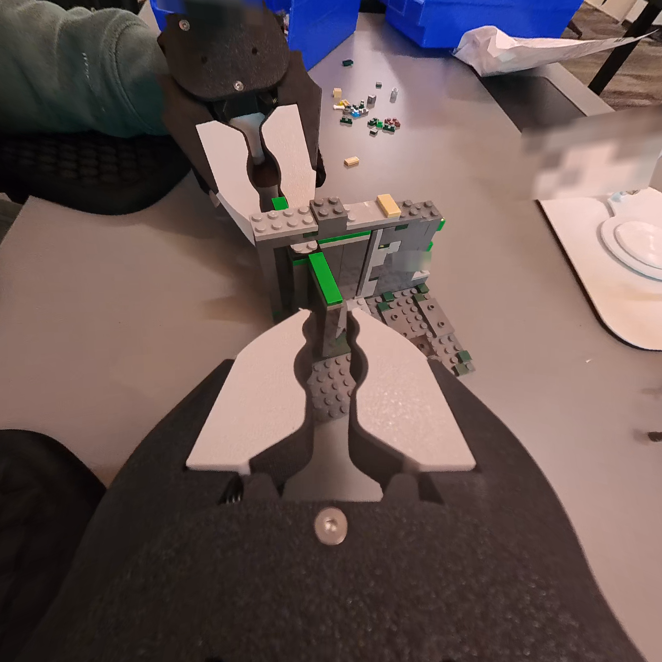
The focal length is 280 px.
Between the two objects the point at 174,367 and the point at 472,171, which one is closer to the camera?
the point at 174,367

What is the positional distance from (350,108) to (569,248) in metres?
0.316

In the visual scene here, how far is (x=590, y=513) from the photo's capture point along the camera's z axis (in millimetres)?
165

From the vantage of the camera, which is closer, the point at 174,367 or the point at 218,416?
the point at 218,416

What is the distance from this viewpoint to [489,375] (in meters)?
0.204

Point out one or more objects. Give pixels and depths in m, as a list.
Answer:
- white tray (609, 258): 0.269 m
- build (358, 258): 0.171 m
- green-capped (324, 279): 0.140 m

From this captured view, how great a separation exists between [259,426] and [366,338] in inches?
2.02

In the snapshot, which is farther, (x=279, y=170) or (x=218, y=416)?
(x=279, y=170)

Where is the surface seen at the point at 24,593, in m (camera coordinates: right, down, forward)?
(-0.129, 0.111, 0.117)

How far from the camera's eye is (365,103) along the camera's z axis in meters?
0.391

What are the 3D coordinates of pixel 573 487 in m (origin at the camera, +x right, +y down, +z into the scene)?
(0.149, 0.097, 0.171)

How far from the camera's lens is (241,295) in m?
0.221

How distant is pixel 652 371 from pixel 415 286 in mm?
194

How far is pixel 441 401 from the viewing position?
0.079 m

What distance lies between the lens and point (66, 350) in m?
0.188

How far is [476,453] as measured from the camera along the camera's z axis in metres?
0.066

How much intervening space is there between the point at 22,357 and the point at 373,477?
0.793 feet

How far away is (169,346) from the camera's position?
0.641 ft
